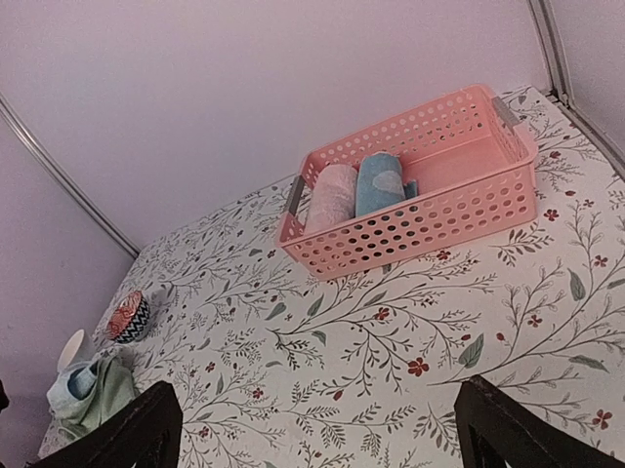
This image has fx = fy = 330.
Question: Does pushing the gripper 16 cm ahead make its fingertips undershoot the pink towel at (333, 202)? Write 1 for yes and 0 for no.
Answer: 1

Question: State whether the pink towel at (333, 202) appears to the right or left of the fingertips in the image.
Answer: right

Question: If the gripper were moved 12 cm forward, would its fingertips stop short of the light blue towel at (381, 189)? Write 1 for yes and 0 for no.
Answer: 1

